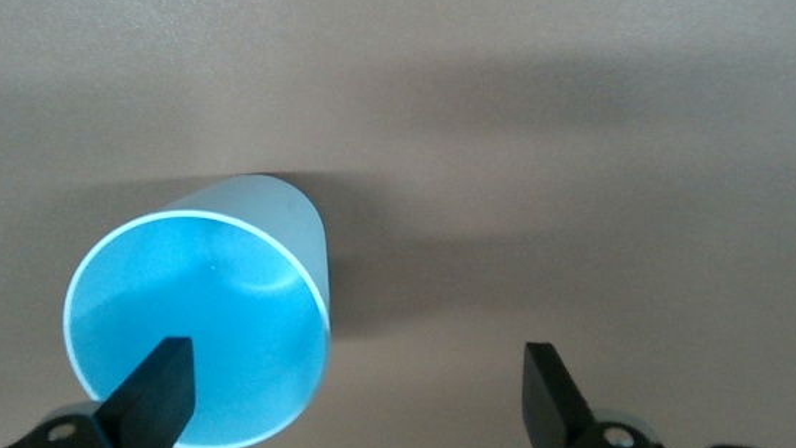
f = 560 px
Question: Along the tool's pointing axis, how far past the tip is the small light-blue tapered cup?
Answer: ~7.8 cm

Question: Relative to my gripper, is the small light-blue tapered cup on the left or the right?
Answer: left

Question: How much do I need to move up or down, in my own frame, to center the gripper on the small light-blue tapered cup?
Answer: up by 0.8 cm

